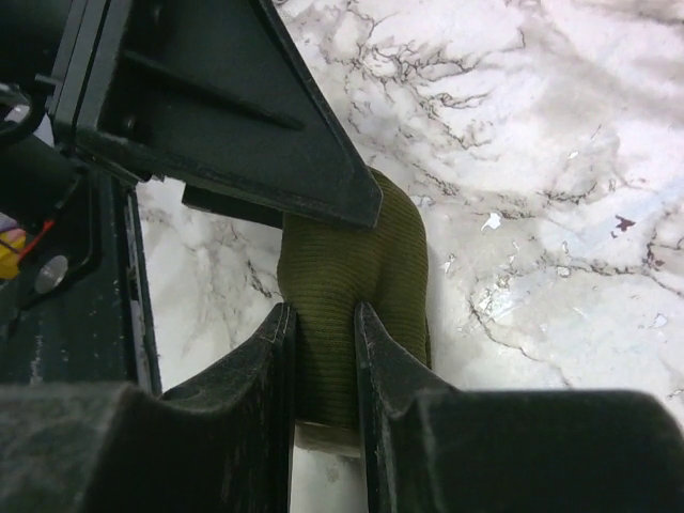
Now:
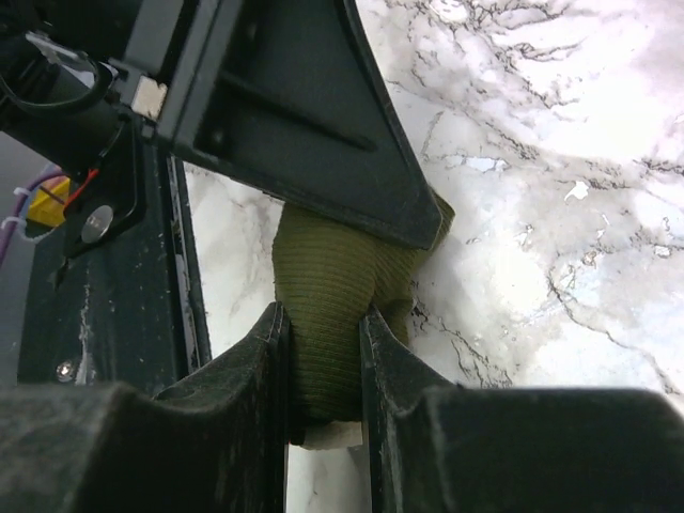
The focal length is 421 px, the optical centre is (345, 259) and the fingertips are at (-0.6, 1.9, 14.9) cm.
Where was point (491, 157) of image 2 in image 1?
[418, 195]
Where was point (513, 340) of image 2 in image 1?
[440, 361]
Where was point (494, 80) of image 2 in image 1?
[419, 126]
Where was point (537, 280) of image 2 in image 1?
[459, 304]
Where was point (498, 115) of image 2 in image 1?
[423, 157]
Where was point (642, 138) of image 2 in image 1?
[543, 173]
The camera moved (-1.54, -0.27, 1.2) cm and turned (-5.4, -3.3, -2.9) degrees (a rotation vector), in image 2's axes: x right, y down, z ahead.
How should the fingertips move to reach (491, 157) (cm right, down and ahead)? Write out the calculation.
Match in image 1: (418, 195)
Lens distortion: small
With the camera's turn undone = (418, 195) rotated by (5.4, 3.3, 2.9) degrees = (449, 157)
Shift in x = 449 - 491 = -42 px
Pixels from centre = 449 - 345 = 104 px
Depth = (focal length × move right - pixels from centre × move ahead) / shift = (421 × (-1.54) - 104 × 1.2) / (-42) = (-648.34 - 124.8) / (-42) = -773.14 / (-42) = 18.4 cm
Right of the camera = (x - centre x) × depth / focal length = (491 - 345) × 18.4 / 421 = 6.4 cm
Down from the camera = (y - centre y) × depth / focal length = (157 - 259) × 18.4 / 421 = -4.5 cm
From the fingertips = (right, down, depth) - fingertips = (6.4, -4.5, 18.4) - (-0.6, 1.9, 14.9) = (7.0, -6.4, 3.5) cm
Would closing now pinch that exact spot? no
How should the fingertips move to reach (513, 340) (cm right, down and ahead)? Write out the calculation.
Match in image 1: (440, 361)
Lens distortion: small
With the camera's turn undone = (440, 361) rotated by (5.4, 3.3, 2.9) degrees = (460, 326)
Shift in x = 460 - 513 = -53 px
Pixels from centre = 460 - 345 = 115 px
Depth = (focal length × move right - pixels from centre × move ahead) / shift = (421 × (-1.54) - 115 × 1.2) / (-53) = (-648.34 - 138) / (-53) = -786.34 / (-53) = 14.8 cm
Right of the camera = (x - centre x) × depth / focal length = (513 - 345) × 14.8 / 421 = 5.9 cm
Down from the camera = (y - centre y) × depth / focal length = (340 - 259) × 14.8 / 421 = 2.8 cm
From the fingertips = (right, down, depth) - fingertips = (5.9, 2.8, 14.8) - (-0.6, 1.9, 14.9) = (6.5, 0.9, -0.1) cm
Would closing now pinch that exact spot? no
